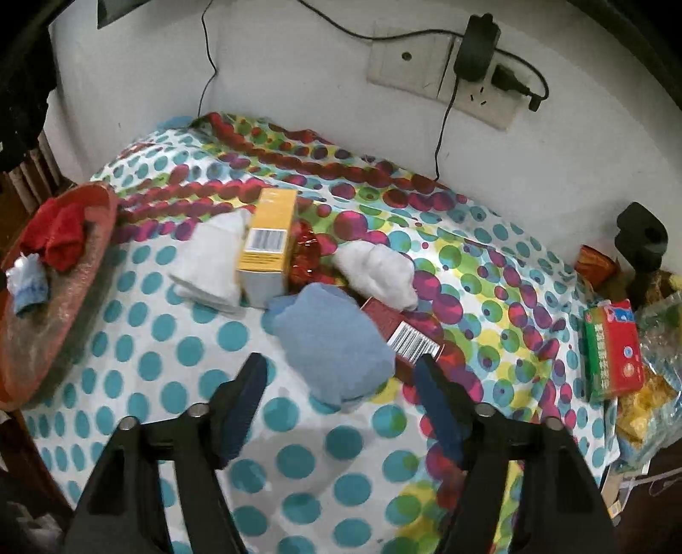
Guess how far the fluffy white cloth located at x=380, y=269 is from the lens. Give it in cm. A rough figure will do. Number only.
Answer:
18
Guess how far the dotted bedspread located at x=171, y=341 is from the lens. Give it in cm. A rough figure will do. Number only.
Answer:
17
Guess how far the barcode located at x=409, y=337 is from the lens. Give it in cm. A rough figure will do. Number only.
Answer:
17
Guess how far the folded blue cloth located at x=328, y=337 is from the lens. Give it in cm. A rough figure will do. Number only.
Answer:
14
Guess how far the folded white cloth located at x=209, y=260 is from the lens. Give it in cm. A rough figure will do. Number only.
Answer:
17
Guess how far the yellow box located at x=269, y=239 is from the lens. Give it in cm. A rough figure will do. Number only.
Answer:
17
